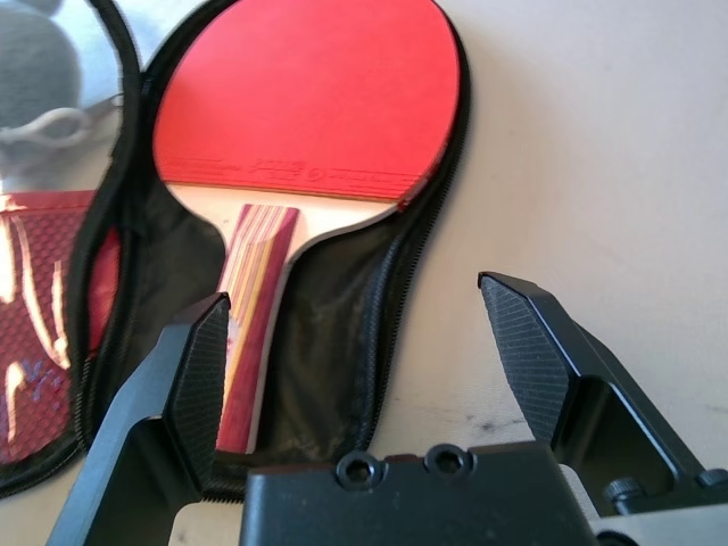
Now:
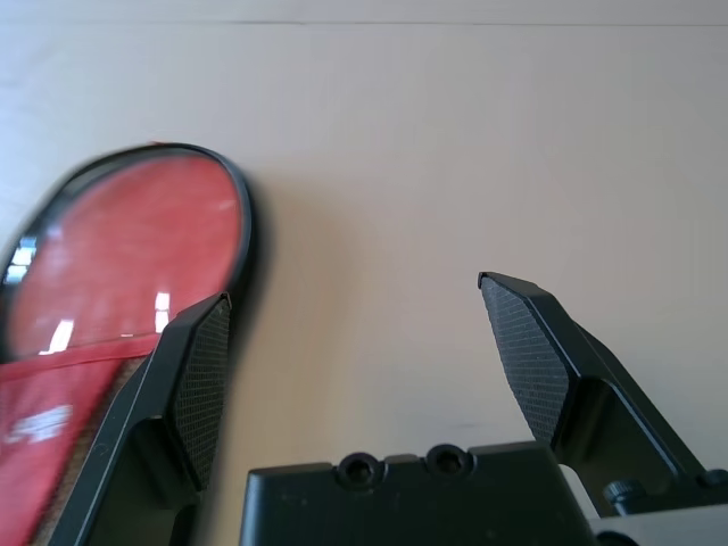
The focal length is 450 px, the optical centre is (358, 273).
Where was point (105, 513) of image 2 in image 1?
on the gripper
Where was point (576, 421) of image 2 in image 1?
on the gripper
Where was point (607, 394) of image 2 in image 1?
on the gripper
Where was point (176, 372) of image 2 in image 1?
on the gripper
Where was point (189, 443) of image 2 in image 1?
on the gripper
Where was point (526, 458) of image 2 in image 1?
on the gripper
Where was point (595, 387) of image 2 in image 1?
on the gripper
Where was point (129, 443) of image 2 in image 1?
on the gripper
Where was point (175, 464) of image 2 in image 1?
on the gripper
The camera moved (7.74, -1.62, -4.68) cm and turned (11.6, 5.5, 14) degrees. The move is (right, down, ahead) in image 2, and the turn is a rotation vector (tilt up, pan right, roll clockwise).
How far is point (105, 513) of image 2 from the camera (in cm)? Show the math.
Same point in image 1: it moves with the camera, so can't triangulate
Depth by eye ≈ 6.5 cm
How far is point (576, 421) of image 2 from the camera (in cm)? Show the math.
Same point in image 1: it moves with the camera, so can't triangulate
Depth by eye ≈ 8.7 cm
